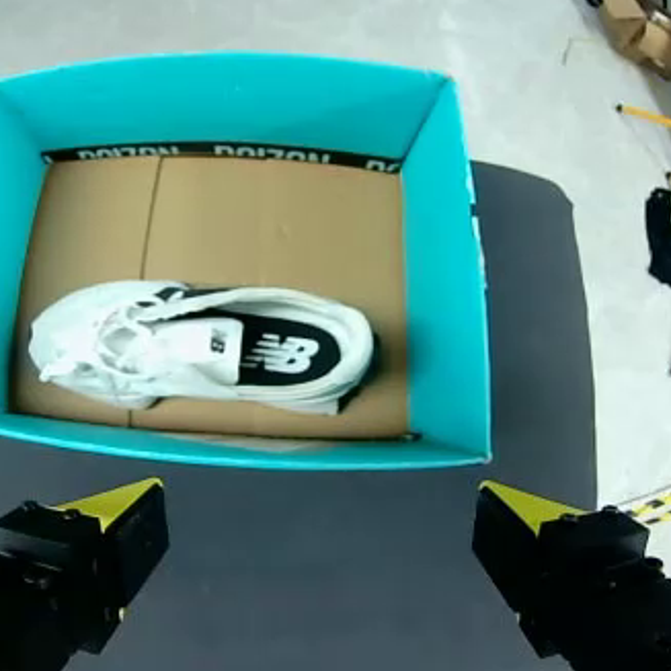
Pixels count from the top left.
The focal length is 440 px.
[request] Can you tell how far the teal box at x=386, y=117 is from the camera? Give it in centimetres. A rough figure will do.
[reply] I'd say 34 cm.
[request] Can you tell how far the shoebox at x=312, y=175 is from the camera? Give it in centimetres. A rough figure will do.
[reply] I'd say 42 cm.
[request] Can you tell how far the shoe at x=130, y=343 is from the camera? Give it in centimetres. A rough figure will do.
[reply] I'd say 30 cm.
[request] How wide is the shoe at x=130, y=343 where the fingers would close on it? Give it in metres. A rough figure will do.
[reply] My estimate is 0.08 m.
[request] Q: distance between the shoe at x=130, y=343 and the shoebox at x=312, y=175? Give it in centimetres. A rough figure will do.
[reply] Somewhere around 24 cm.
